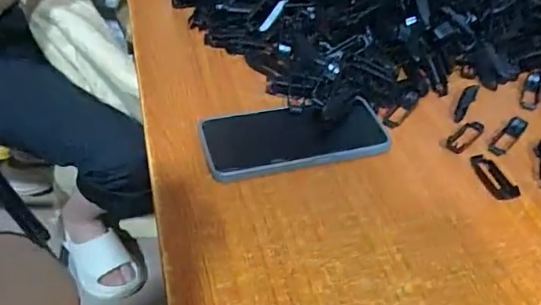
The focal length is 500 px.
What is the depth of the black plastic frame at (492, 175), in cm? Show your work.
Edges: (472, 156), (513, 199)
Actual size across the view: about 5.2 cm
Size in pixels = sqrt((513 - 472)^2 + (199 - 156)^2) = 59 px
Distance = focal length * actual size / size in pixels = 500 * 5.2 / 59 = 44.1 cm
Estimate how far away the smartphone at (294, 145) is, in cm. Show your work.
Edges: (204, 154), (381, 122)
Actual size across the view: about 16.3 cm
Size in pixels = sqrt((381 - 204)^2 + (154 - 122)^2) = 180 px
Distance = focal length * actual size / size in pixels = 500 * 16.3 / 180 = 45.3 cm
